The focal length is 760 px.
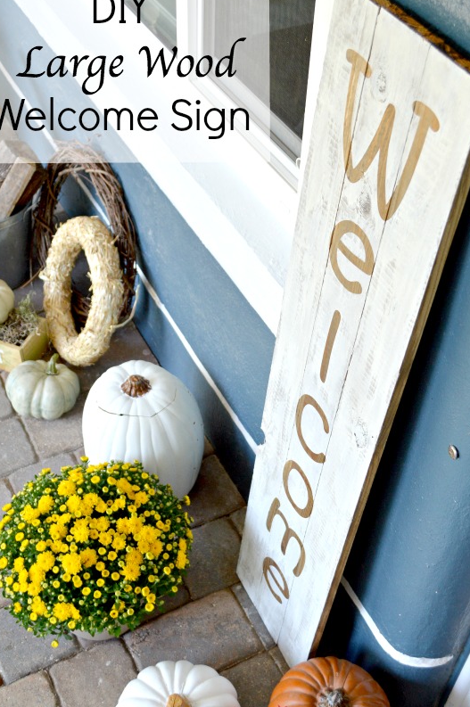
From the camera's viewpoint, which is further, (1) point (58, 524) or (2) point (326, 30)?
(1) point (58, 524)

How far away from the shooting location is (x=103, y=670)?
7.28 feet

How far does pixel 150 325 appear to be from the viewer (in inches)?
124

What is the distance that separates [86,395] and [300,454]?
1385 millimetres

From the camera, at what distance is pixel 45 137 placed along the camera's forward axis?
3798 millimetres

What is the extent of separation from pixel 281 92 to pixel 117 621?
148 centimetres

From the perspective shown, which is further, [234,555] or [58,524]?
[234,555]

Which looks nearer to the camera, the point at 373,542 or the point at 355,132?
the point at 355,132

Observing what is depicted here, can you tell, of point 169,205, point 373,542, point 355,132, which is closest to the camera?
point 355,132

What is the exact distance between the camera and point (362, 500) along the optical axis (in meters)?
1.70

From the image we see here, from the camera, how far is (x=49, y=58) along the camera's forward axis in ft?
11.0

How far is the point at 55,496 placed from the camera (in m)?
2.15

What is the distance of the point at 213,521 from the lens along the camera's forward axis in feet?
8.64

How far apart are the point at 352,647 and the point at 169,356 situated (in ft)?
4.43

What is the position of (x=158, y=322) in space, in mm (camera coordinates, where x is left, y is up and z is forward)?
(308, 125, 3047)

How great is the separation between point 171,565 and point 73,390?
1002mm

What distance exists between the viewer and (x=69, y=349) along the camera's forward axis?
119 inches

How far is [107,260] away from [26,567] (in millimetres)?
1259

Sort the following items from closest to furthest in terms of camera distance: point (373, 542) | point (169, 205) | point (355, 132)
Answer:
point (355, 132), point (373, 542), point (169, 205)

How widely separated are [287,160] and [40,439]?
1488 mm

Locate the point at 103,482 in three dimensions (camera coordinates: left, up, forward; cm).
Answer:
(37, -37, 217)

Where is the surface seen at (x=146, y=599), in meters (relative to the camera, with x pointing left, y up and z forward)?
(0.24, -0.68, 2.08)

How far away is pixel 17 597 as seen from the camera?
80.1 inches
